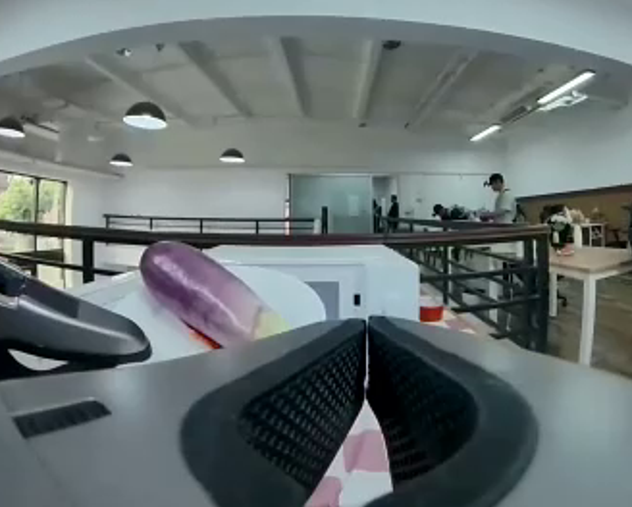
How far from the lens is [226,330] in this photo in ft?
0.682

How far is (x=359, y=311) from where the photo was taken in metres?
0.562

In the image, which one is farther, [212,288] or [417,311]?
[417,311]

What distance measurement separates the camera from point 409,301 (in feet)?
1.720

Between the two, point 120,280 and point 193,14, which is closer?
point 120,280

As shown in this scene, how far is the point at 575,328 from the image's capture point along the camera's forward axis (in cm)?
215.2

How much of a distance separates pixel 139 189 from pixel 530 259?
7.719 meters

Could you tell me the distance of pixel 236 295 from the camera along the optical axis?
0.214m

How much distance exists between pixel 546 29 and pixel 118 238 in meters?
2.760

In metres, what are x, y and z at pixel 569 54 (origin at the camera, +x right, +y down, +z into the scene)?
(1.695, -1.256, 1.185)

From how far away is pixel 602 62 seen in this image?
3.785 ft

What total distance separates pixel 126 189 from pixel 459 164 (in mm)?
7999

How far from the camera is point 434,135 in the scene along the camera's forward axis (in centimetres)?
588.8

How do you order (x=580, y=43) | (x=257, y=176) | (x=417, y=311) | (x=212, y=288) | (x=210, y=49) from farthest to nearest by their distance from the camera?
(x=257, y=176) > (x=210, y=49) > (x=580, y=43) > (x=417, y=311) > (x=212, y=288)

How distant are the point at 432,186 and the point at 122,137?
303.38 inches

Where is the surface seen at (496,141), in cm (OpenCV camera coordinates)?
(431.4, -253.7, 575.4)

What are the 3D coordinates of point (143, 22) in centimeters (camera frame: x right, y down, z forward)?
(-110.4, -126.8, 129.4)

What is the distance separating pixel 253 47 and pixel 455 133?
15.422 feet

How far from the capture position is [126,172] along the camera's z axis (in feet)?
21.697

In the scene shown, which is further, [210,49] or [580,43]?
[210,49]

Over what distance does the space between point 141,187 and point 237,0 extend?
655.0cm

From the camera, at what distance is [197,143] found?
6.452 m

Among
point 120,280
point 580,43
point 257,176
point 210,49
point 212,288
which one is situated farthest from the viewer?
point 257,176
